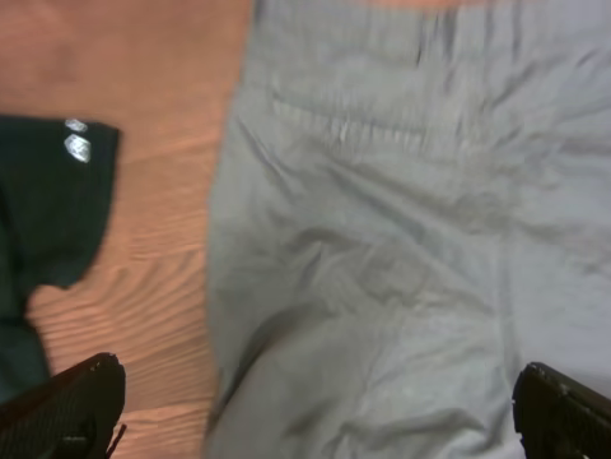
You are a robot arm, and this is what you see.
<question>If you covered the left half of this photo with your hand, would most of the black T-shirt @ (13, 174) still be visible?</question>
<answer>no</answer>
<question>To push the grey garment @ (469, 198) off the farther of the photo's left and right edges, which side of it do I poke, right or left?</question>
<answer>right</answer>
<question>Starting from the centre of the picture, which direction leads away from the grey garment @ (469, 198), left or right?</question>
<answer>left</answer>
